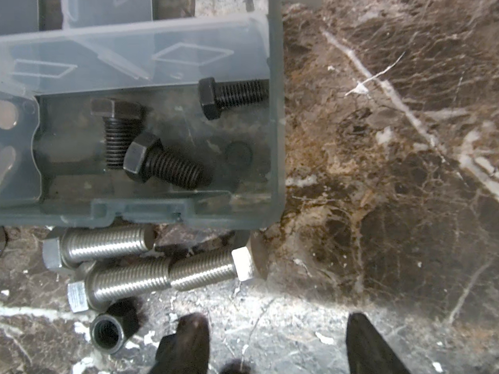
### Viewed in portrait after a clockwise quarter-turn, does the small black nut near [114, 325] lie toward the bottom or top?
top

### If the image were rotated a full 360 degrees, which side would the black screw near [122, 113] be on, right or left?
left

